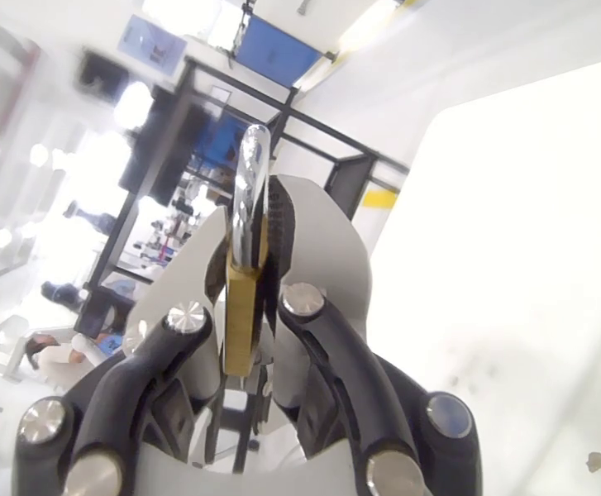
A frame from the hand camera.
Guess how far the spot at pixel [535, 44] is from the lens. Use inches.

58.3in

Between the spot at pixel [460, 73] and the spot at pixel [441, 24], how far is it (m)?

0.576m

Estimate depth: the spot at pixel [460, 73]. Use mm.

1884mm

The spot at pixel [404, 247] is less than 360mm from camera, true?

no

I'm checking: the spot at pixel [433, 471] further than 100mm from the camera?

no

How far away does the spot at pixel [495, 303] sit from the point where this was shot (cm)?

42.4cm

